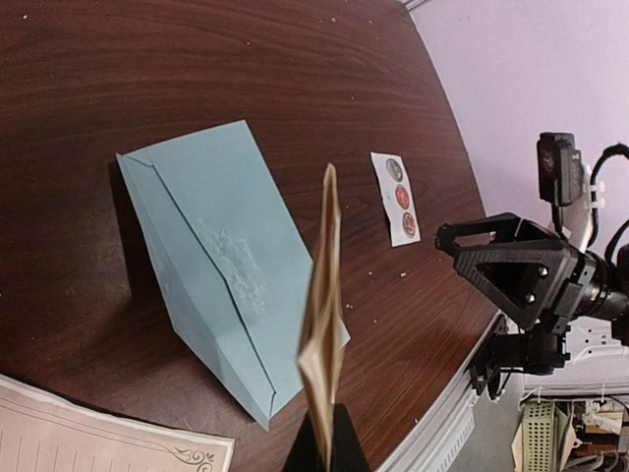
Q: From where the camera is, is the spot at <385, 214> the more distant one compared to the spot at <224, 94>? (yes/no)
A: yes
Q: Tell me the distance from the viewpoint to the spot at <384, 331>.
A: approximately 344 mm
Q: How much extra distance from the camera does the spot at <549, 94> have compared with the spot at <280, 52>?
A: approximately 210 mm
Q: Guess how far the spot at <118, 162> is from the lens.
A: approximately 188 mm
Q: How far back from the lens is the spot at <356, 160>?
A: approximately 360 mm
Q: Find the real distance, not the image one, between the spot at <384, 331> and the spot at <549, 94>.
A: approximately 588 mm
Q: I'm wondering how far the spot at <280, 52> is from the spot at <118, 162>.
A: approximately 212 mm
